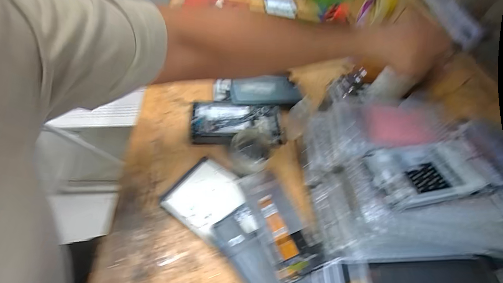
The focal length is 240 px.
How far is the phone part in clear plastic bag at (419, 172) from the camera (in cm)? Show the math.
Endpoints: (363, 158), (489, 183)
Real span ≈ 14.6 cm
Apparent span = √((489 - 363)² + (183 - 158)²) = 128 px
Depth = focal length × real span / apparent span = 240 × 14.6 / 128 = 27.4 cm
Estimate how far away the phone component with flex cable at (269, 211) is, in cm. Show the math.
Endpoints: (253, 173), (295, 257)
Real span ≈ 13.7 cm
Apparent span = √((295 - 253)² + (257 - 173)²) = 94 px
Depth = focal length × real span / apparent span = 240 × 13.7 / 94 = 35.0 cm
